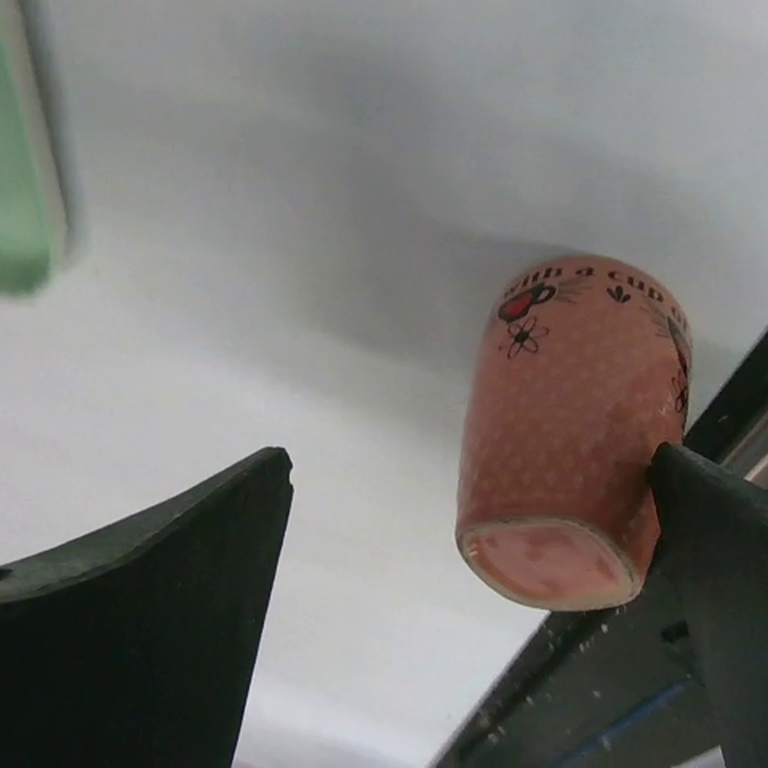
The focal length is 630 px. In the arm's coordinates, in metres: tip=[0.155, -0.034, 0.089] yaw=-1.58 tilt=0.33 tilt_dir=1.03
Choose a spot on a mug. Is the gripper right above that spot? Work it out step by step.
Mug: at (581, 388)
Spot straight below the gripper: (488, 415)
Error right in the image: about 0.022 m
Error up in the image: about 0.008 m
Image right, in the arm's axes = (cos(yaw), sin(yaw)) = (cos(-1.58), sin(-1.58)) = (-0.009, -1.000)
Image up, in the arm's axes = (-sin(yaw), cos(yaw)) = (1.000, -0.009)
Move = error right * image right + error up * image up = 0.022 * (-0.009, -1.000) + 0.008 * (1.000, -0.009) = (0.008, -0.022) m
Goal = tip + move = (0.155, -0.034) + (0.008, -0.022) = (0.163, -0.056) m
Length of the move = sqrt(0.008^2 + (-0.022)^2) = 0.023 m
Lined up (within 0.02 m)? 0.023 >= 0.02, so no
